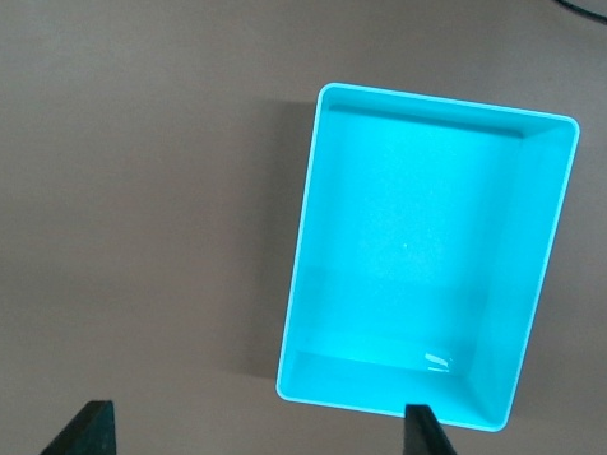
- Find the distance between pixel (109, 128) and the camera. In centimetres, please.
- It's roughly 56.7 cm from the lens.
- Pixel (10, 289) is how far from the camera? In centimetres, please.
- 60.5 cm or so.
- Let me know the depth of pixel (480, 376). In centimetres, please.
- Around 56.4 cm.
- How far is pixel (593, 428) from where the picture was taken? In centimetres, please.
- That's 60.6 cm.
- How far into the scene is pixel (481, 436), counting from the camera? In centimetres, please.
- About 61.4 cm.
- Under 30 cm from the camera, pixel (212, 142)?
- No.
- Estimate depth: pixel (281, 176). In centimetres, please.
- Somewhere near 56.9 cm.
